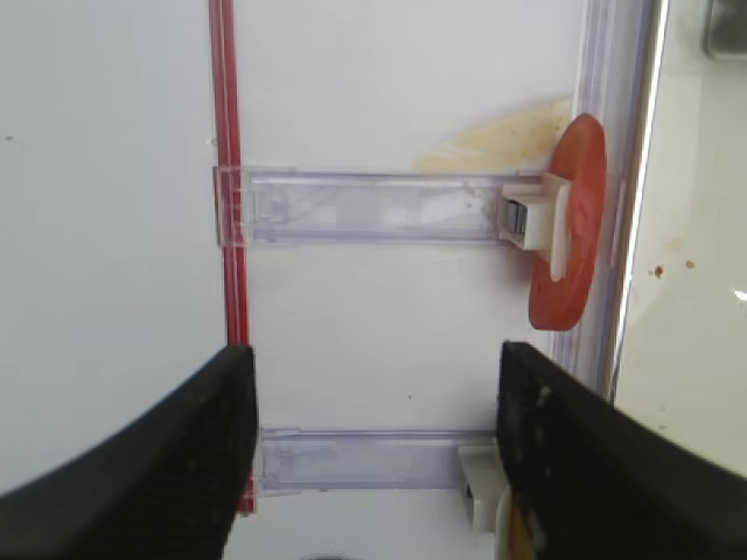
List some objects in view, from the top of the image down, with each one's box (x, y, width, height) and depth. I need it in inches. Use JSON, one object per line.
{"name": "red strip", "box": [209, 0, 47, 514], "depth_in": 10.0}
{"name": "orange round object", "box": [529, 114, 78, 217], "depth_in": 9.0}
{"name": "white plastic clip", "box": [498, 174, 74, 107], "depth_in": 9.2}
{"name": "white plastic clip", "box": [458, 444, 51, 88], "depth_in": 11.1}

